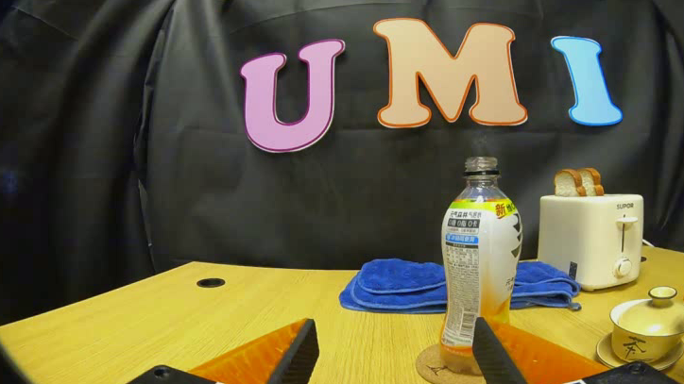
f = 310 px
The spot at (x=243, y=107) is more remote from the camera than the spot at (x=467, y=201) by 617 mm.
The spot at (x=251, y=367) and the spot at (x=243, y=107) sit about 870 mm from each other.
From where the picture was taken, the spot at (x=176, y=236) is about 789 mm away.
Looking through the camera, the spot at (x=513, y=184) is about 692 mm away.
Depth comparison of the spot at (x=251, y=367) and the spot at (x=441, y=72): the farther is the spot at (x=441, y=72).
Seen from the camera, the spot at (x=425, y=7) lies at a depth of 756 mm.
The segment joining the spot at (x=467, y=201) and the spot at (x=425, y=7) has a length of 865 mm.
